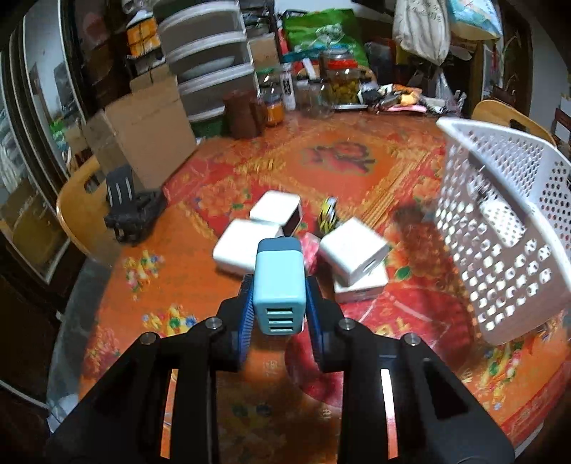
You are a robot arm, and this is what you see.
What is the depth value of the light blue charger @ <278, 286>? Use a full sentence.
The light blue charger @ <278, 286> appears at a camera distance of 97 millimeters.
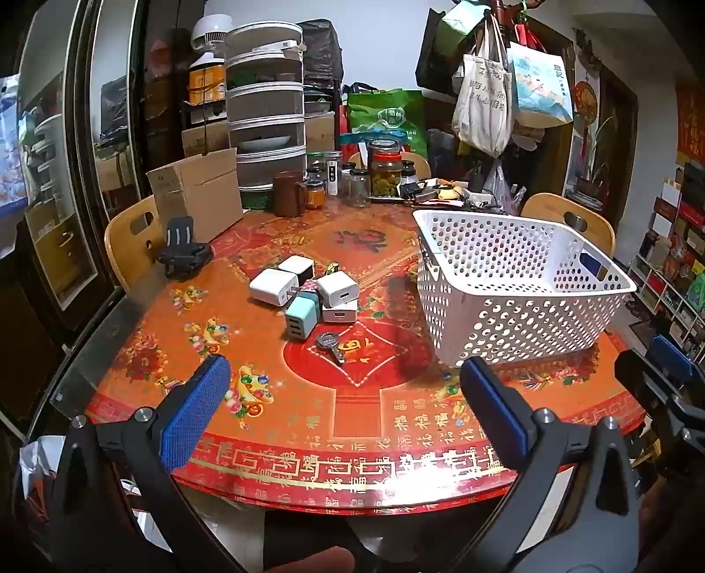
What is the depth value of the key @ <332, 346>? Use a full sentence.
The key @ <332, 346> appears at a camera distance of 316 millimeters.
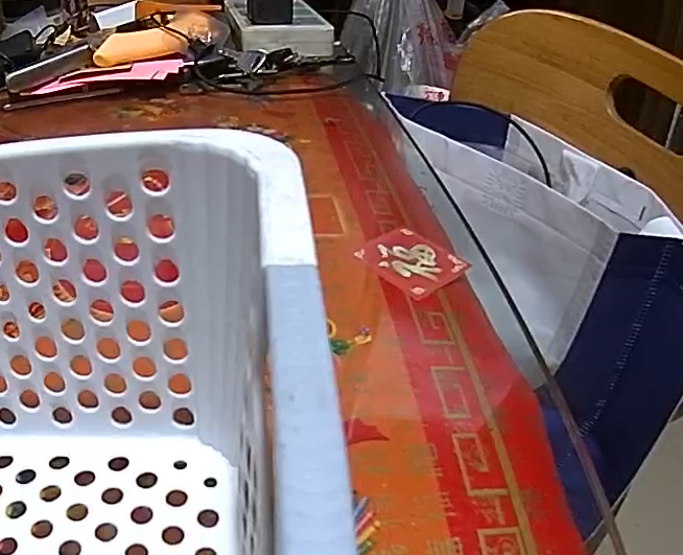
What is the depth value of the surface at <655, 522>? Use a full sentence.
The surface at <655, 522> appears at a camera distance of 1141 millimeters.
